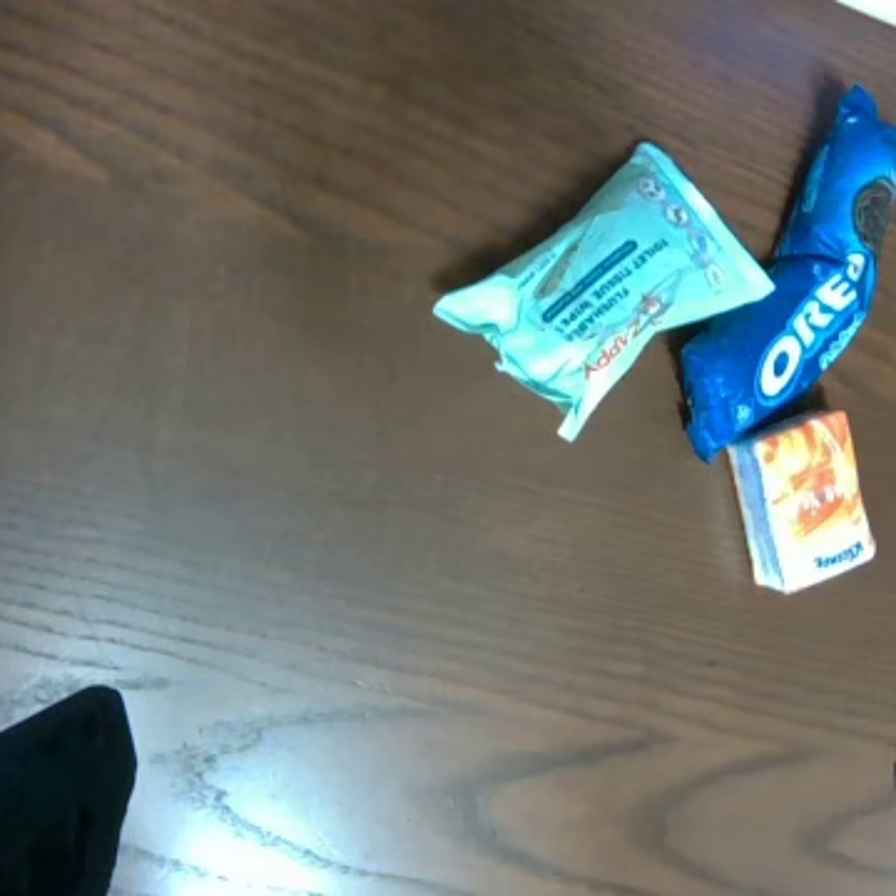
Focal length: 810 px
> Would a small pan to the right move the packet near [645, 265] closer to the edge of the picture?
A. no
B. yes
A. no
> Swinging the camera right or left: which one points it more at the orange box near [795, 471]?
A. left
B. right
B. right
